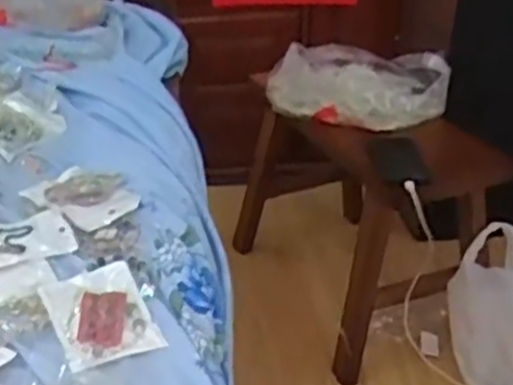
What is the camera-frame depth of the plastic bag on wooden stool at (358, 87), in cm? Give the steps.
Opposite edges: (267, 80), (446, 95)
Actual size parallel to the image plane ≈ 35.7 cm
Apparent size = √((446 - 267)² + (95 - 80)²) = 180 px
Focal length ≈ 730 px
Depth = focal length × actual size / apparent size = 730 × 35.7 / 180 = 144.8 cm
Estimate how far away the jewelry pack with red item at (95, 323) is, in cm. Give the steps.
Opposite edges: (56, 333), (145, 303)
Actual size parallel to the image plane ≈ 7.6 cm
Apparent size = √((145 - 56)² + (333 - 303)²) = 94 px
Depth = focal length × actual size / apparent size = 730 × 7.6 / 94 = 59.0 cm
